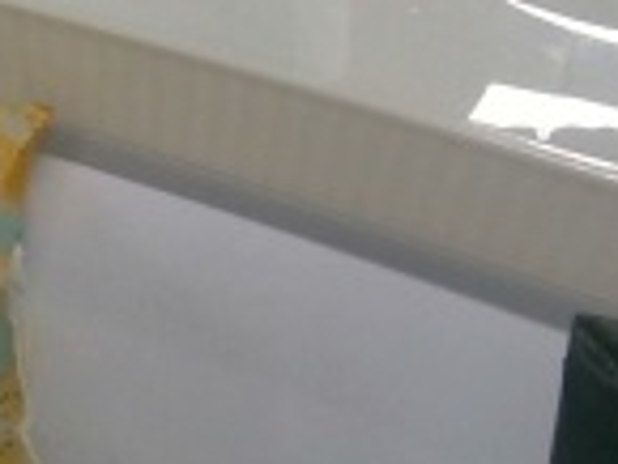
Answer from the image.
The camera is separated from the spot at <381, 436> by 20.8 centimeters.
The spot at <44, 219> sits 23.7 centimeters from the camera.
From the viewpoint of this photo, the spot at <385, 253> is 24.5 centimeters away.
